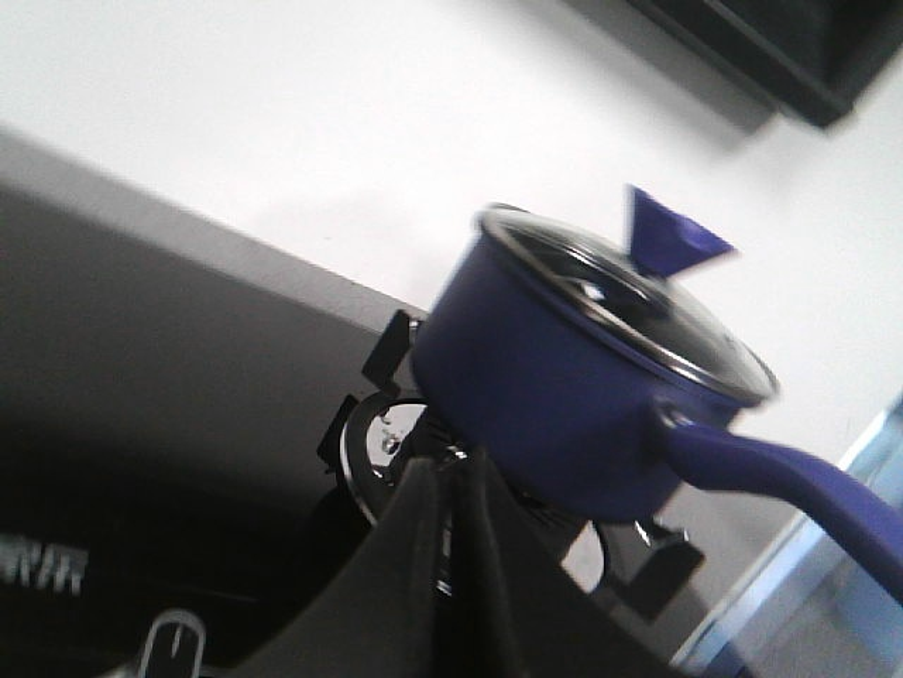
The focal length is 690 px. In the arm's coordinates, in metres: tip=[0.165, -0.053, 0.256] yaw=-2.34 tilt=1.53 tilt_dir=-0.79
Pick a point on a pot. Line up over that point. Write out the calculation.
Pot: pixel (563, 383)
Spot straight below the gripper: below the picture
Error right in the picture ≈ 0.075 m
Error up in the picture ≈ 0.161 m
Picture right, in the arm's axes = (cos(yaw), sin(yaw)) = (cos(-2.34), sin(-2.34)) = (-0.696, -0.718)
Picture up, in the arm's axes = (-sin(yaw), cos(yaw)) = (0.718, -0.696)
Move = error right · picture right + error up · picture up = 0.075 · (-0.696, -0.718) + 0.161 · (0.718, -0.696) = (0.063, -0.166) m
Target = tip + move = (0.165, -0.053) + (0.063, -0.166) = (0.228, -0.219) m
Length of the move = √(0.063² + (-0.166)²) = 0.178 m
Lined up already (within 0.02 m)? 0.178 ≥ 0.02, so no
